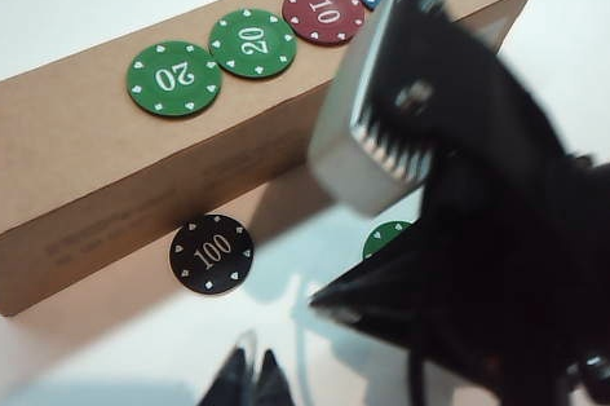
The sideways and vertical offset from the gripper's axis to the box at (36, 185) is 9.0 cm to the left and 3.9 cm down.
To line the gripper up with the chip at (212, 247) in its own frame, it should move 3.7 cm to the left and 9.9 cm down.
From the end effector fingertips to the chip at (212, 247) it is 18.5 cm.
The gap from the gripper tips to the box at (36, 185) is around 14.9 cm.
